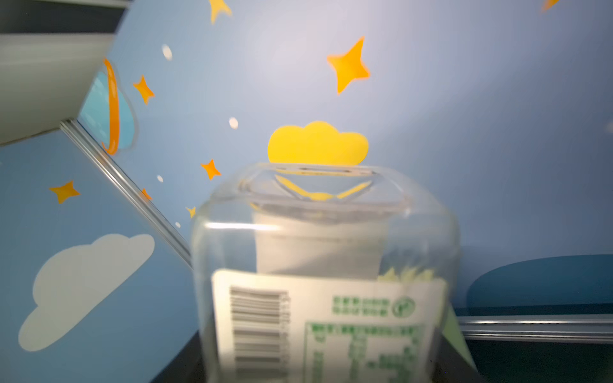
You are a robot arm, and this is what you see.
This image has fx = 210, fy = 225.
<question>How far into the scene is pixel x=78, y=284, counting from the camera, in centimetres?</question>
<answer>56.0 centimetres</answer>
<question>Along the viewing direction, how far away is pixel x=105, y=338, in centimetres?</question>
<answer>56.8 centimetres</answer>
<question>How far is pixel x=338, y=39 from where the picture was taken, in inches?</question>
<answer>12.4 inches</answer>
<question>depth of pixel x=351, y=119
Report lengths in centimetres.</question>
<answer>36.6 centimetres</answer>
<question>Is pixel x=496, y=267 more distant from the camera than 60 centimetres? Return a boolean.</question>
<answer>false</answer>
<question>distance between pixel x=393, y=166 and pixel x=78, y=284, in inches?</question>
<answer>32.2 inches</answer>
